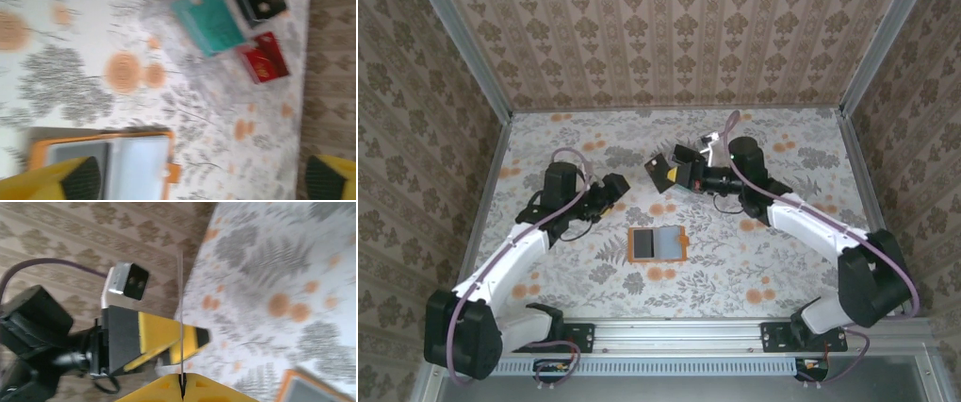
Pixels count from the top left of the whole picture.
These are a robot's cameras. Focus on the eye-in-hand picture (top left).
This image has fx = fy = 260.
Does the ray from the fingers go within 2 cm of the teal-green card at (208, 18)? yep
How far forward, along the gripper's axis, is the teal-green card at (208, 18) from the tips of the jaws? 21.7 cm
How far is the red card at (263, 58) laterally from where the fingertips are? 8.7 cm to the right
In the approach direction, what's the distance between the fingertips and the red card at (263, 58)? 25.2 cm
